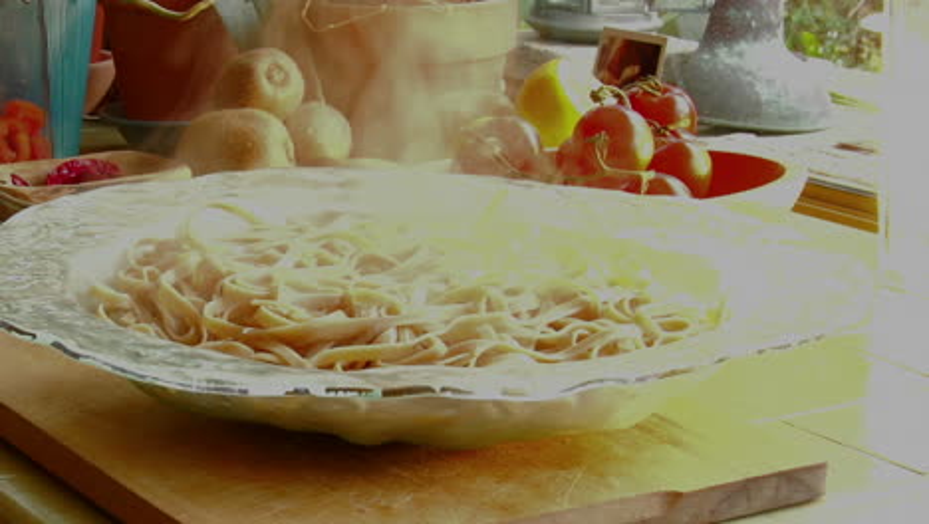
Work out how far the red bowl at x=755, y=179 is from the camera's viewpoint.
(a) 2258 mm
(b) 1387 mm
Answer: b
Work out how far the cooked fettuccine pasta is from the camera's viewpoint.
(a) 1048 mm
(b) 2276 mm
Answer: a
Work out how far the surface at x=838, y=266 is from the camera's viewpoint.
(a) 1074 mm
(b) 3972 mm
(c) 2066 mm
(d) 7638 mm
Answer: a
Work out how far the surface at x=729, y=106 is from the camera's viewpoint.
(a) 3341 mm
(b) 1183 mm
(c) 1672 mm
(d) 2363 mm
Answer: c
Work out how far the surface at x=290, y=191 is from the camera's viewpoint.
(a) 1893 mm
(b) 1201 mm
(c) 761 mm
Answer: b
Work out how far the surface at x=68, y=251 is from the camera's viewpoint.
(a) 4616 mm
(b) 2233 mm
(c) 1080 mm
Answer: c
